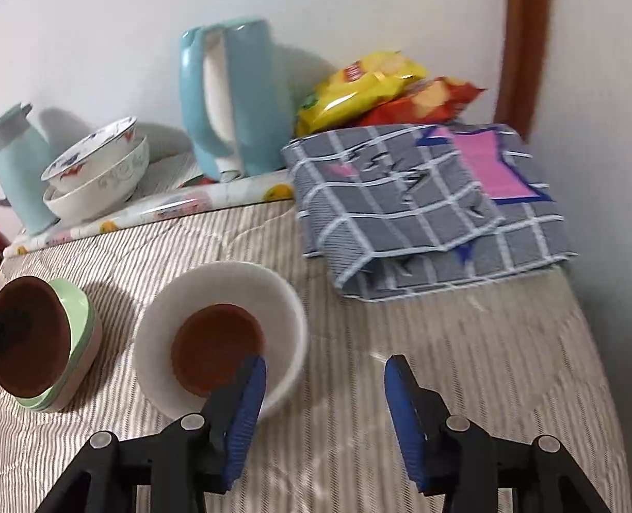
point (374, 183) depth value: 0.292m
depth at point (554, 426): 0.165m
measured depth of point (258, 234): 0.334m
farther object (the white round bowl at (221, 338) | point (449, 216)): point (449, 216)
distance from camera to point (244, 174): 0.374m
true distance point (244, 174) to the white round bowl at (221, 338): 0.229m
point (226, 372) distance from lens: 0.194m
